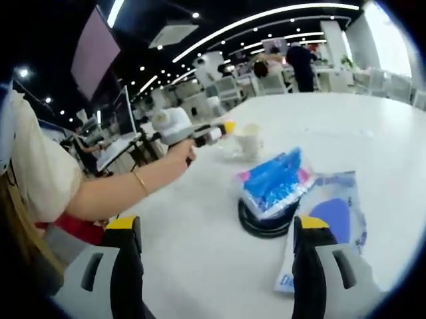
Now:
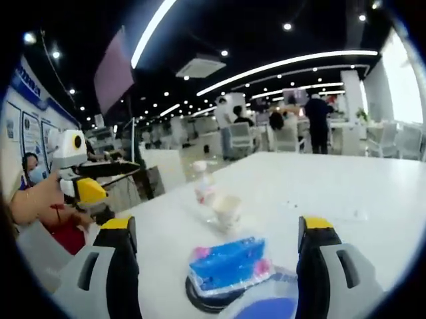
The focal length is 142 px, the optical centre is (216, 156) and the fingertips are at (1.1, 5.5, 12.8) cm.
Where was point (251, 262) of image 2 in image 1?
[292, 174]
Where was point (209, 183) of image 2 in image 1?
[223, 119]
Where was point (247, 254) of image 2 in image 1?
[286, 165]
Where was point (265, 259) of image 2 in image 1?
[303, 168]
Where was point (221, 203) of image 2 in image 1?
[244, 131]
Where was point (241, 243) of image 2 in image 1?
[276, 160]
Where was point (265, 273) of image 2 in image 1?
[308, 181]
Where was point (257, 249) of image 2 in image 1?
[294, 159]
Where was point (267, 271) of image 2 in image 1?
[309, 179]
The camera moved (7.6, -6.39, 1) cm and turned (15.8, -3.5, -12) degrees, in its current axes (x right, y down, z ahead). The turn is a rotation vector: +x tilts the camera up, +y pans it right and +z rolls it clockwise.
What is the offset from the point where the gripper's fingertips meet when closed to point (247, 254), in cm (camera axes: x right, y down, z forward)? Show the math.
Match in image 1: (286, 165)
Lens distortion: noticeable, but triangulation still works here
With the camera's turn undone = (286, 165) rotated by (-15.8, 3.5, 12) degrees = (295, 224)
Parallax in x = 295 − 247 = 48 px
Pixels from centre = 295 − 216 = 79 px
Depth = (focal length × move right − pixels from centre × move ahead) ÷ parallax = (142 × 7.6 − 79 × 1) ÷ 48 = (1079.2 − 79) ÷ 48 = 1000.2 ÷ 48 = 20.8 cm
Right of the camera ≈ 5.7 cm
Down from the camera ≈ 17.8 cm
Offset = (right, down, depth) − fingertips = (5.7, 17.8, 20.8) − (1.1, 5.5, 12.8) = (4.6, 12.3, 8.0) cm
If I closed now, would that point be between the fingertips? no
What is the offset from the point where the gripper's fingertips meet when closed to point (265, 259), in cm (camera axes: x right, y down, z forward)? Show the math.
Match in image 1: (303, 168)
Lens distortion: noticeable, but triangulation still works here
With the camera's turn undone = (303, 168) rotated by (-15.8, 3.5, 12) degrees = (314, 233)
Parallax in x = 314 − 265 = 49 px
Pixels from centre = 314 − 216 = 98 px
Depth = (focal length × move right − pixels from centre × move ahead) ÷ parallax = (142 × 7.6 − 98 × 1) ÷ 49 = (1079.2 − 98) ÷ 49 = 981.2 ÷ 49 = 20.0 cm
Right of the camera ≈ 9.3 cm
Down from the camera ≈ 19.2 cm
Offset = (right, down, depth) − fingertips = (9.3, 19.2, 20.0) − (1.1, 5.5, 12.8) = (8.2, 13.7, 7.2) cm
If I closed now, would that point be between the fingertips? no
